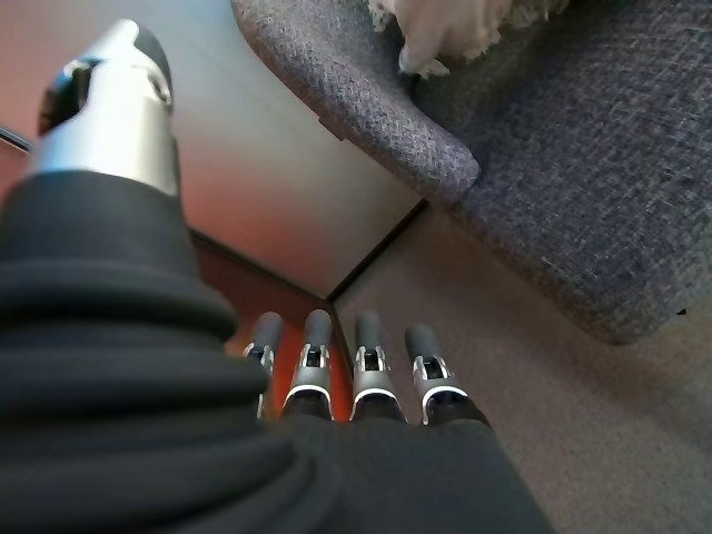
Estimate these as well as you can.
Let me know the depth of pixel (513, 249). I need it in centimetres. About 30.0 centimetres from the camera.
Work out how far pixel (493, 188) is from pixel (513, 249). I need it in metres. Approximately 0.074 metres.
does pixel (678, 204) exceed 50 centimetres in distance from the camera No.
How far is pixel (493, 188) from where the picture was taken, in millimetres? Depth: 337 millimetres.
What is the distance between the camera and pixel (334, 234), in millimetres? It's roughly 1007 millimetres from the lens.
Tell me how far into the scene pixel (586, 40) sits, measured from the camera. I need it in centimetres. It's roughly 31.5 centimetres from the lens.
